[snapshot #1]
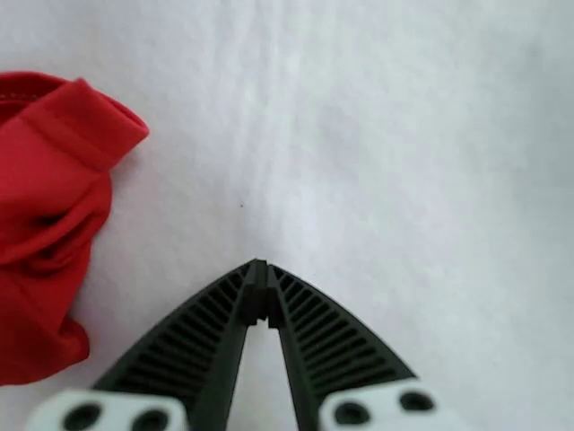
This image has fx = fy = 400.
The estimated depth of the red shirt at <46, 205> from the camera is 11.6 centimeters.
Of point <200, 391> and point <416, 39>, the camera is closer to point <200, 391>.
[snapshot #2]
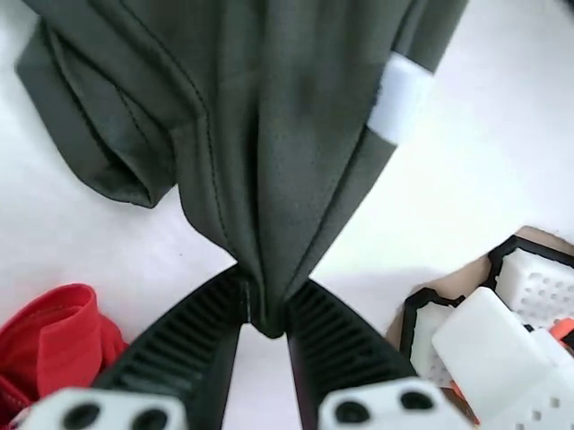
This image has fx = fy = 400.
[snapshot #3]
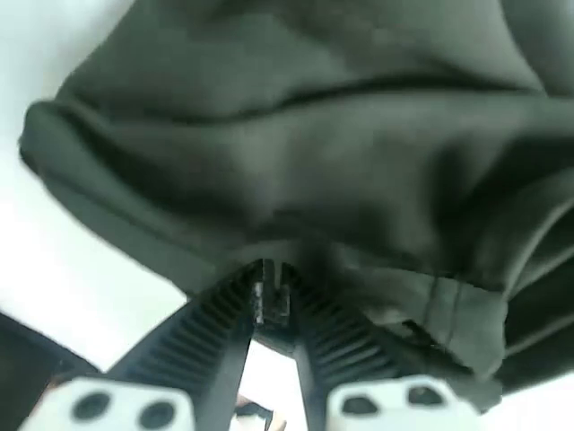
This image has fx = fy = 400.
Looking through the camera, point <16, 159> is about 17.0 centimeters away.
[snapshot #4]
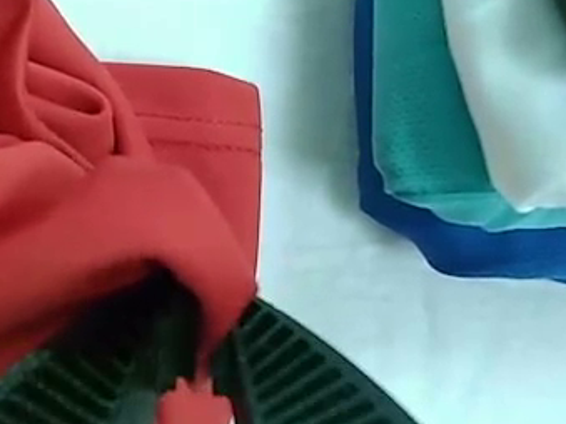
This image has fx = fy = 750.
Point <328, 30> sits 18.5 centimeters from the camera.
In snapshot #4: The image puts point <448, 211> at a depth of 14.1 centimeters.
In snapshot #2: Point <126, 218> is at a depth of 17.3 centimeters.
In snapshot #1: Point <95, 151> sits 11.6 centimeters from the camera.
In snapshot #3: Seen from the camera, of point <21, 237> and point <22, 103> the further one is point <21, 237>.
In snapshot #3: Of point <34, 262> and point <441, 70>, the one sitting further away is point <34, 262>.
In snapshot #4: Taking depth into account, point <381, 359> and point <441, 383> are 1.5 centimeters apart.
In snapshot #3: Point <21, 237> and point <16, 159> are 4.6 centimeters apart.
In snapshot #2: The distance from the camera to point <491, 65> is 16.9 centimeters.
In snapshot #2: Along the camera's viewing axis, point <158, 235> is 18.0 centimeters out.
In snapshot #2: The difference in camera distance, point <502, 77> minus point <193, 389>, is 9.1 centimeters.
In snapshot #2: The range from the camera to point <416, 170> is 18.9 centimeters.
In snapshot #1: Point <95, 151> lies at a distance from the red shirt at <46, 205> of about 2.1 centimeters.
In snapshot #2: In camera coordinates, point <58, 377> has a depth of 14.4 centimeters.
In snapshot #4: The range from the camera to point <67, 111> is 14.9 centimeters.
